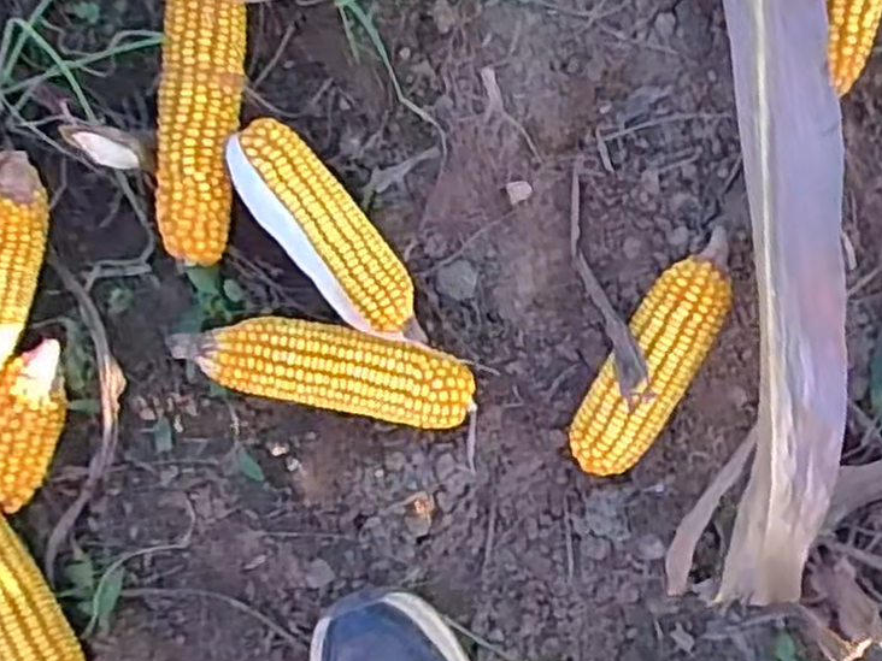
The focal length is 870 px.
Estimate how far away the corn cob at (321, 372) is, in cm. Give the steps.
Edges: (166, 341), (475, 403)
Physical span ≈ 20.3 cm
Span in the image = √((475 - 166)² + (403 - 341)²) = 315 px
Depth = focal length × physical span / span in the image = 870 × 20.3 / 315 = 56.1 cm
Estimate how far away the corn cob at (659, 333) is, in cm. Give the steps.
Edges: (726, 234), (582, 471)
Physical span ≈ 17.7 cm
Span in the image = √((726 - 582)² + (471 - 234)²) = 277 px
Depth = focal length × physical span / span in the image = 870 × 17.7 / 277 = 55.6 cm
